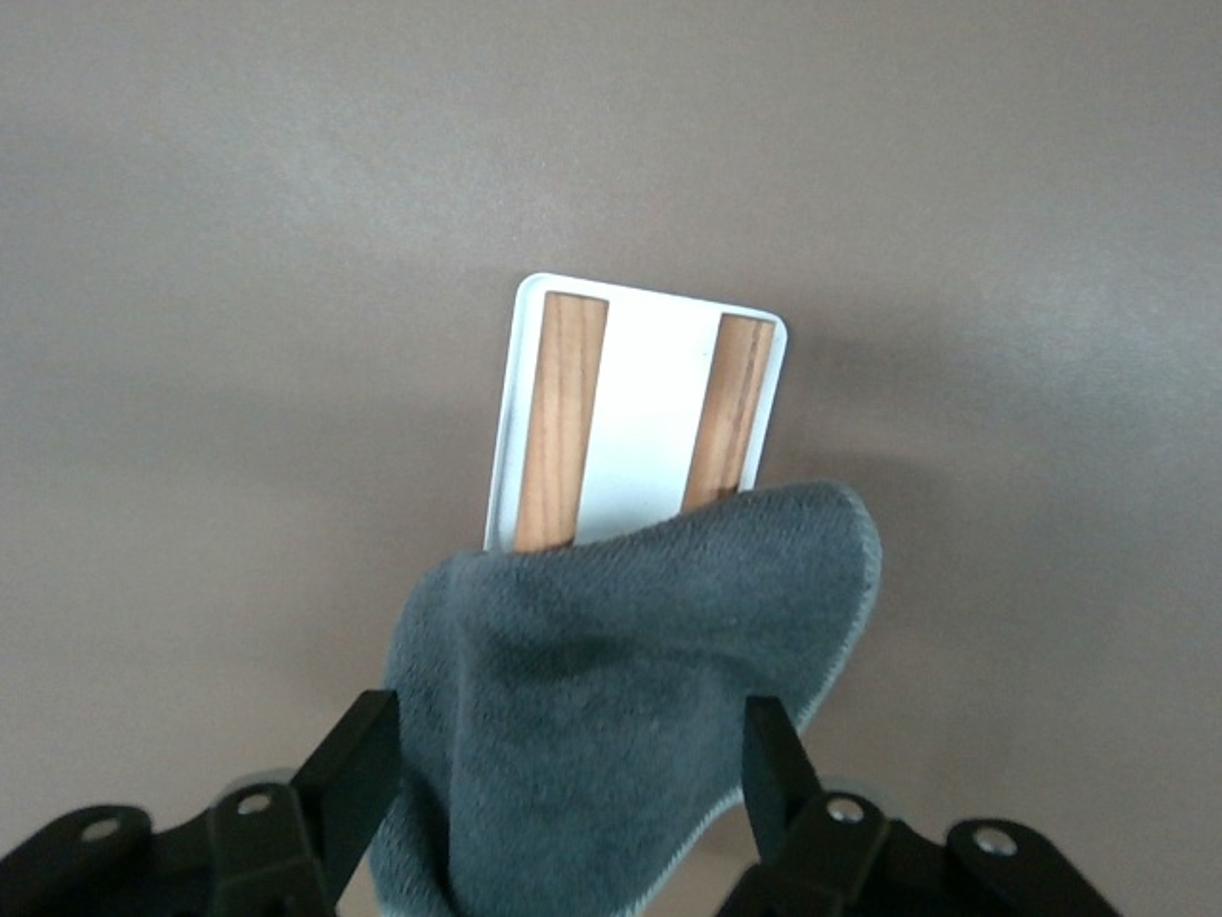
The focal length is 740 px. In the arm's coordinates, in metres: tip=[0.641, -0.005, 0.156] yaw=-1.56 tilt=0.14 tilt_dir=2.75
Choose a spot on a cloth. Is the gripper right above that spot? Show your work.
Cloth: at (575, 682)
Spot straight below the gripper: (583, 681)
Gap right in the image ≈ -0.002 m
Gap up in the image ≈ -0.001 m
Image right, in the arm's axes = (cos(yaw), sin(yaw)) = (cos(-1.56), sin(-1.56)) = (0.011, -1.000)
Image up, in the arm's axes = (-sin(yaw), cos(yaw)) = (1.000, 0.011)
Move = gap right · image right + gap up · image up = -0.002 · (0.011, -1.000) + (-0.001) · (1.000, 0.011) = (-0.001, 0.002) m
New position = tip + move = (0.641, -0.005) + (-0.001, 0.002) = (0.640, -0.003) m
Length of the move = √((-0.001)² + 0.002²) = 0.002 m
Lined up (within 0.02 m)? 0.002 < 0.02, so yes
